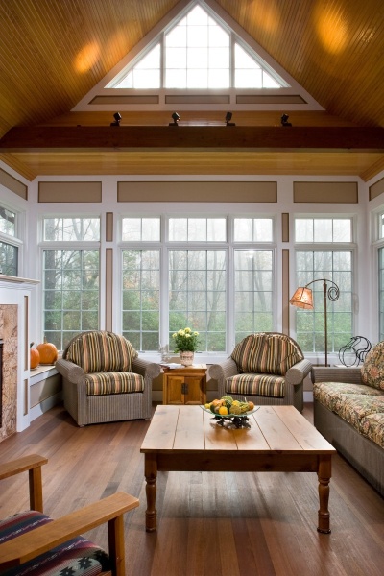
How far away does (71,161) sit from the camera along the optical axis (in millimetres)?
5496

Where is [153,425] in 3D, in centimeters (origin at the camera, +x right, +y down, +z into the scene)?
(-26, 93, 299)

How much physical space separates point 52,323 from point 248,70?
4.20 metres

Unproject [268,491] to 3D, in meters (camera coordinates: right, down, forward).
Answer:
(0.51, 1.36, 2.95)

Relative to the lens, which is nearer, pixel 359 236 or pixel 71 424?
pixel 71 424

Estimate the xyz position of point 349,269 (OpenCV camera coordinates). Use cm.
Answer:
(217, -26, 605)

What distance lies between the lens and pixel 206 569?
2.05 metres

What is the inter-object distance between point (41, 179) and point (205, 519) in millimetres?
4892

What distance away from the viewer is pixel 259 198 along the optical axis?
5973mm

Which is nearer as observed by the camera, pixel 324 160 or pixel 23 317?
pixel 23 317

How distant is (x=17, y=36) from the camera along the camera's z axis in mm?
3926

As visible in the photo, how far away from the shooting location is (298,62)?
5168 millimetres

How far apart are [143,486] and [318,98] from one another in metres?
4.77

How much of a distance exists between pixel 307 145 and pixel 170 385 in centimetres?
312

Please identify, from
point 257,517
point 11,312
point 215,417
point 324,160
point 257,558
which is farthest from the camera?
point 324,160

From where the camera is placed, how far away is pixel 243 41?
5.59 m

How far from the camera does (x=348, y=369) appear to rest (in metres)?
4.35

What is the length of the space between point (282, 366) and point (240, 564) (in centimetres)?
297

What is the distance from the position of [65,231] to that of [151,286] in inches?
55.3

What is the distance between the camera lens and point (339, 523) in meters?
2.50

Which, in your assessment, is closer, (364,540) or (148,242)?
(364,540)

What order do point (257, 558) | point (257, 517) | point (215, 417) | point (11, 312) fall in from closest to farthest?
point (257, 558) < point (257, 517) < point (215, 417) < point (11, 312)

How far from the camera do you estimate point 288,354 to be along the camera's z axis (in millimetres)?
4957
